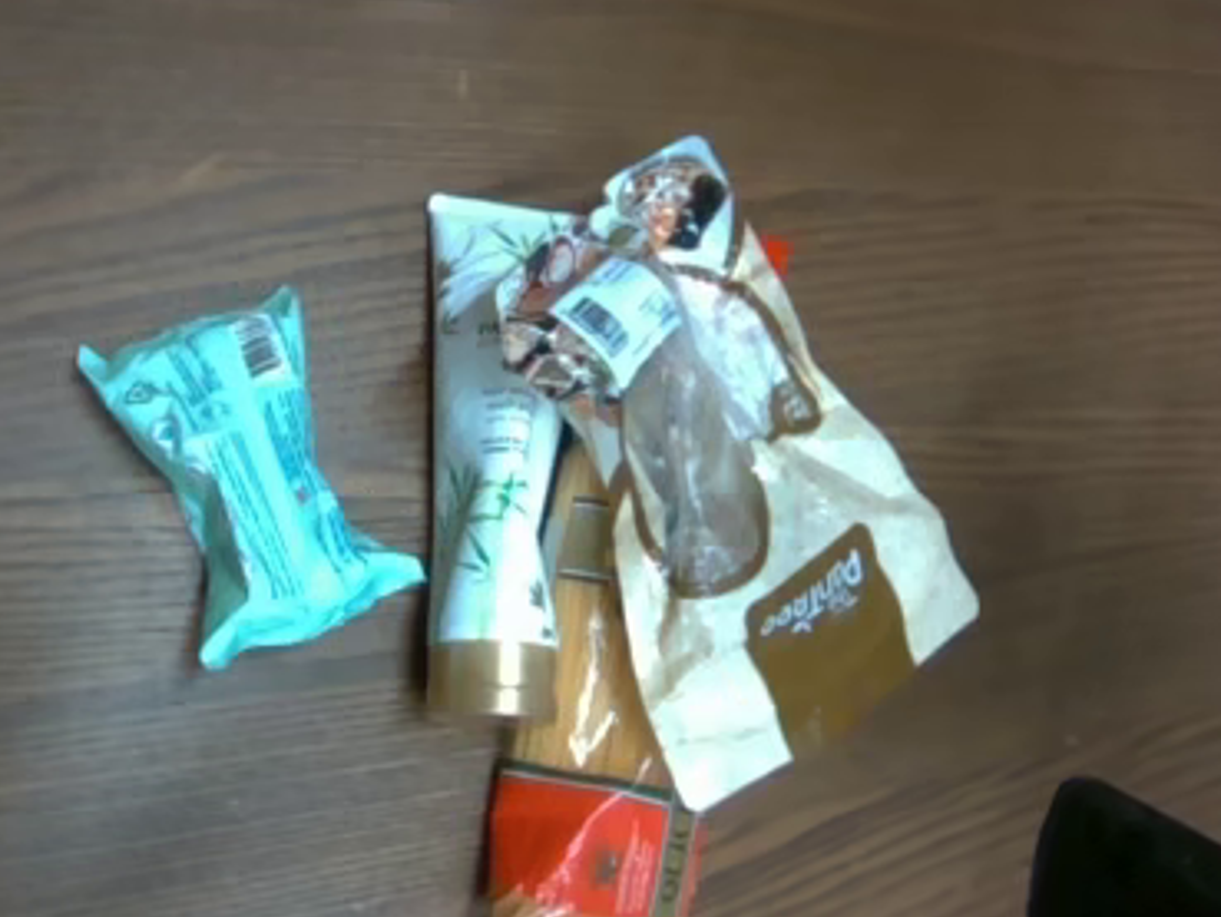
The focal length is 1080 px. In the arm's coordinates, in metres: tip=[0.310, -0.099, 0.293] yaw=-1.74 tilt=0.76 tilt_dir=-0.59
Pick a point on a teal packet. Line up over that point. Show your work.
Teal packet: pixel (203, 388)
Going straight down, the gripper lands at: (133, 736)
Gap right in the picture ≈ 0.013 m
Gap up in the picture ≈ 0.119 m
Picture right, in the arm's axes = (cos(yaw), sin(yaw)) = (cos(-1.74), sin(-1.74)) = (-0.168, -0.986)
Picture up, in the arm's axes = (-sin(yaw), cos(yaw)) = (0.986, -0.168)
Move = gap right · picture right + gap up · picture up = 0.013 · (-0.168, -0.986) + 0.119 · (0.986, -0.168) = (0.115, -0.033) m
Goal = tip + move = (0.310, -0.099) + (0.115, -0.033) = (0.425, -0.132) m
Distance to move = √(0.115² + (-0.033)²) = 0.120 m
Already lined up (within 0.02 m)? 0.120 ≥ 0.02, so no
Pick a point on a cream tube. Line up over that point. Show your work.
Cream tube: pixel (497, 422)
Going straight down, the gripper lands at: (133, 736)
Gap right in the picture ≈ 0.119 m
Gap up in the picture ≈ 0.115 m
Picture right, in the arm's axes = (cos(yaw), sin(yaw)) = (cos(-1.74), sin(-1.74)) = (-0.168, -0.986)
Picture up, in the arm's axes = (-sin(yaw), cos(yaw)) = (0.986, -0.168)
Move = gap right · picture right + gap up · picture up = 0.119 · (-0.168, -0.986) + 0.115 · (0.986, -0.168) = (0.093, -0.137) m
Goal = tip + move = (0.310, -0.099) + (0.093, -0.137) = (0.403, -0.236) m
Distance to move = √(0.093² + (-0.137)²) = 0.166 m
Already lined up (within 0.02 m)? 0.166 ≥ 0.02, so no
